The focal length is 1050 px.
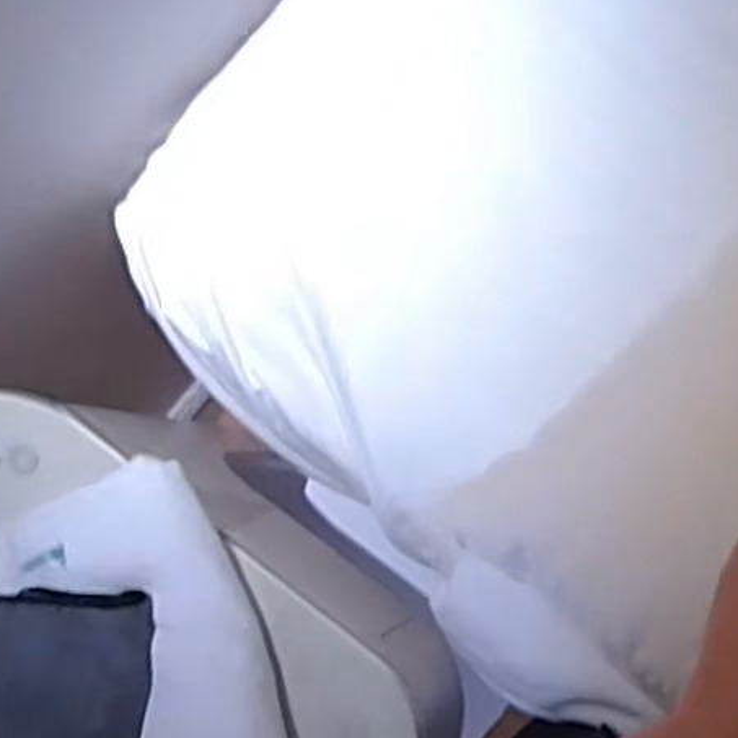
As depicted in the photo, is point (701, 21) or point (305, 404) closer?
point (701, 21)

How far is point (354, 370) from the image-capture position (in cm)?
86.9

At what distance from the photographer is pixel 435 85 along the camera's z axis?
0.85 m

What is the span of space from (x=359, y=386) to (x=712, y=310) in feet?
1.03

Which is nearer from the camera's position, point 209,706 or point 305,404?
point 209,706

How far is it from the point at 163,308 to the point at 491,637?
38.2 centimetres

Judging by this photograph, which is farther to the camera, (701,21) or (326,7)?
(326,7)

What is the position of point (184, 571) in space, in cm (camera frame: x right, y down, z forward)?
(-13.4, 15.4, 81.0)

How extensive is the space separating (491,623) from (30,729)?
346 millimetres

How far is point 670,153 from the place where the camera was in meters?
0.80

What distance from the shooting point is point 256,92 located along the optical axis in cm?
90.3

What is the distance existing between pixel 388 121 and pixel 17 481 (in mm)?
407

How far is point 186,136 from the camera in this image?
3.014 ft

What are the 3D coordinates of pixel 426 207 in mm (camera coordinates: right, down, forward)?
(49, -126, 851)

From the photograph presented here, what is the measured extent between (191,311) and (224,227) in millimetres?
73

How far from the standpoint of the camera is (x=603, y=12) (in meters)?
0.81

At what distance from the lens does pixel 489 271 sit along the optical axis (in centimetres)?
83.7

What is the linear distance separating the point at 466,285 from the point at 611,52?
0.21 metres

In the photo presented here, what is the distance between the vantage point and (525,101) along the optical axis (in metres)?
0.82

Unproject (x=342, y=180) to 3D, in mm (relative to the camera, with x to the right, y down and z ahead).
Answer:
(-15, -147, 867)

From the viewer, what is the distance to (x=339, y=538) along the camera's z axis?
51.67 inches
